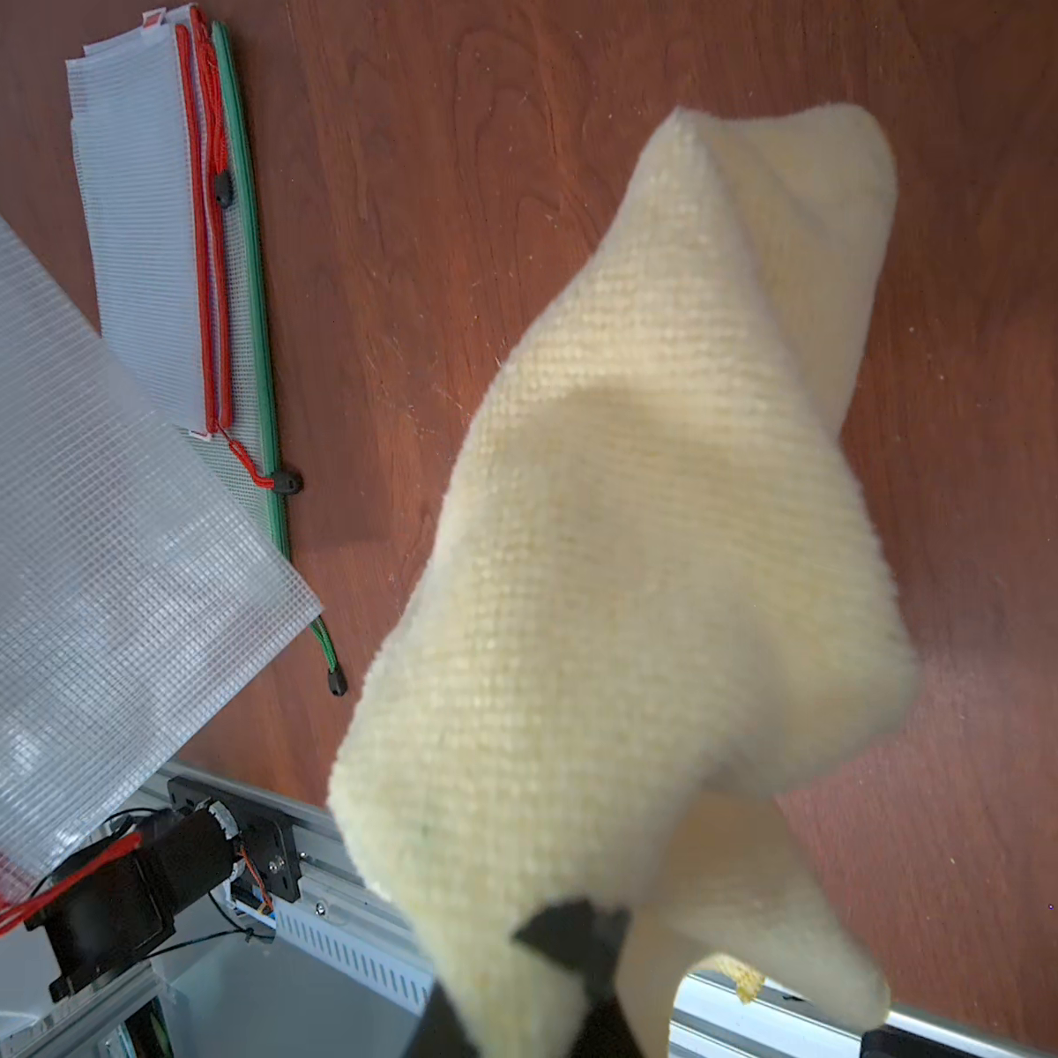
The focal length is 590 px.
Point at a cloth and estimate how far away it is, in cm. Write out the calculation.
Position in the image: (644, 651)
Edge pixels: (420, 580), (891, 580)
Apparent size = 891 - 420 = 471 px
Real size: about 6.2 cm
Distance = focal length * real size / apparent size = 590 * 6.2 / 471 = 7.8 cm
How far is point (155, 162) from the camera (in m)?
0.401
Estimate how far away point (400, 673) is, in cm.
7.7
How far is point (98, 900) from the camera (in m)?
0.454
